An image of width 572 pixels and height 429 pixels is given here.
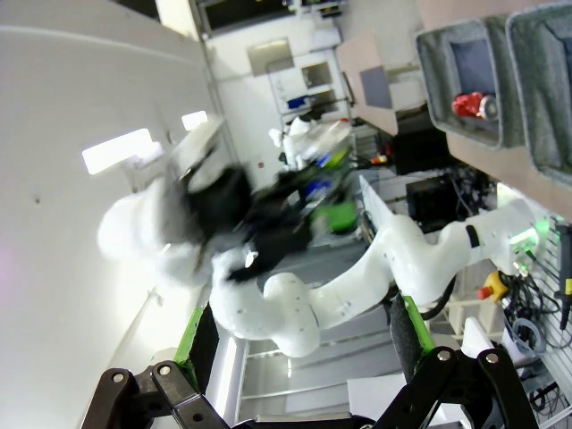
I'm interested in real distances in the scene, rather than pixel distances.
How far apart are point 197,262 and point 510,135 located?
50.0cm

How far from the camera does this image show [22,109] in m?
1.356

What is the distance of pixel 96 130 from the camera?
2.091 m

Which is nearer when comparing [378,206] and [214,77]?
[378,206]

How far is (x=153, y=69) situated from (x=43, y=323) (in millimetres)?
2983

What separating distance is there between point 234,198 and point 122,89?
9.358 ft

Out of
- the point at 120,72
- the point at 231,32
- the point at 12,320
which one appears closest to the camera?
the point at 12,320

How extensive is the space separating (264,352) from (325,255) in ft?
6.615

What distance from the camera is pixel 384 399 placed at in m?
1.018

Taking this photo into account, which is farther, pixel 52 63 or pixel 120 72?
pixel 120 72

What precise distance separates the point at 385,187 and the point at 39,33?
324.8 cm

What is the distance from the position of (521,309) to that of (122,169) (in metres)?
2.615

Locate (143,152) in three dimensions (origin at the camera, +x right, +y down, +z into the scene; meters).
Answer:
(-1.276, -0.624, 2.706)

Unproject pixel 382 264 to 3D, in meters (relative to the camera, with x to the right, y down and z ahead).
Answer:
(0.228, 0.102, 0.750)

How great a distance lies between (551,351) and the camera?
0.606 m

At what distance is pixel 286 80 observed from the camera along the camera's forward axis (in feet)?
17.250

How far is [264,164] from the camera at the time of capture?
5.749 m

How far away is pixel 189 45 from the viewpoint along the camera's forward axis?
461.8cm

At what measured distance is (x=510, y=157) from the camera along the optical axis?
0.518 m

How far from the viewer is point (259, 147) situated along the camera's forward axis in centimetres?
566.6

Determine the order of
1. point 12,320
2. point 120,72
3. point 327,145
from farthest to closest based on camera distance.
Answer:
point 120,72
point 12,320
point 327,145

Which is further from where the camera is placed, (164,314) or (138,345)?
(164,314)

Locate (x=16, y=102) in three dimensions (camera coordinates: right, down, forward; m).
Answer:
(-1.526, -0.678, 1.301)
